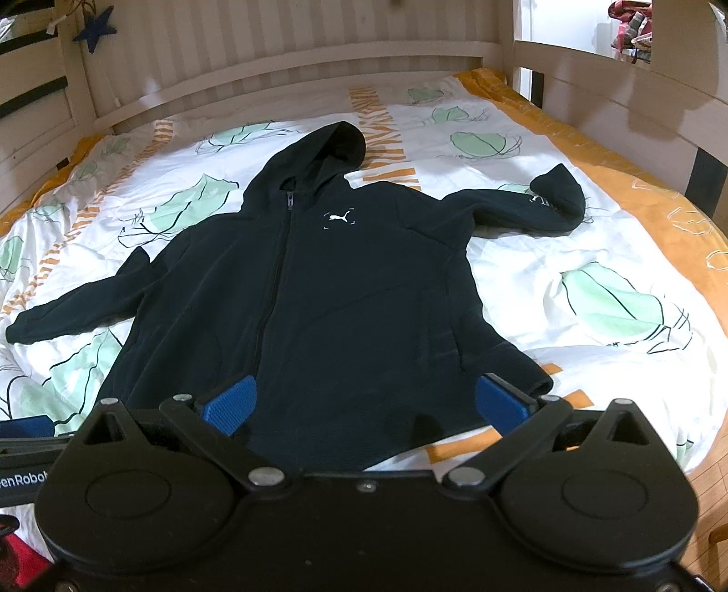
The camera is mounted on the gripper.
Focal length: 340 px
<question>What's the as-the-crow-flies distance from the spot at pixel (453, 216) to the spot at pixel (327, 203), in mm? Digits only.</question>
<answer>207</answer>
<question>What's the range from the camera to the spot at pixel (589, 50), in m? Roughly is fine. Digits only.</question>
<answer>0.97</answer>
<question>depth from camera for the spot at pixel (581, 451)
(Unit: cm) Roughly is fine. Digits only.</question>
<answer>6</answer>
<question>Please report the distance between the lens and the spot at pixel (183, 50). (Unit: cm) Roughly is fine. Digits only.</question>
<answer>95</answer>
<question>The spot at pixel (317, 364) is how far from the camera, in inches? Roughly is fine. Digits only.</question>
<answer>11</answer>
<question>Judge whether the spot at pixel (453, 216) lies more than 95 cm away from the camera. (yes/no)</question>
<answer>no</answer>
